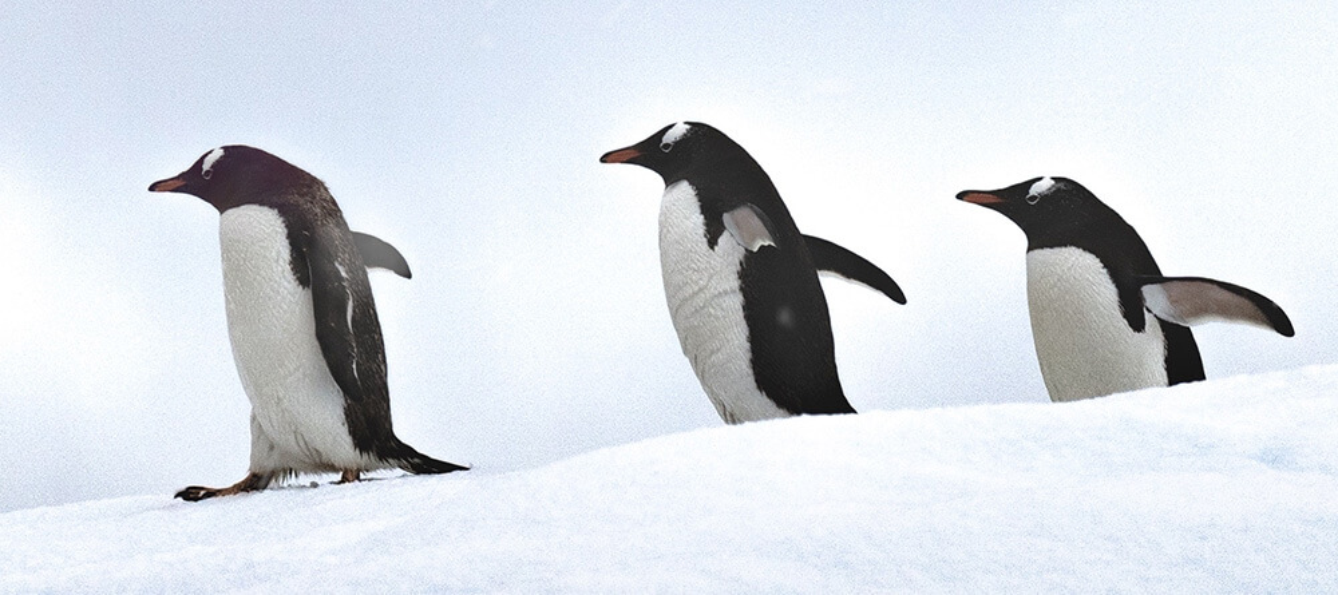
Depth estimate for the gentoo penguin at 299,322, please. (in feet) 9.6
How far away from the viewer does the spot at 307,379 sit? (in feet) 9.5
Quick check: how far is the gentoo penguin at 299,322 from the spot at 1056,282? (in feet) 5.3
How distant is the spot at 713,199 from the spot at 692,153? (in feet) 0.5
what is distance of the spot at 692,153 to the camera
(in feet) 10.8
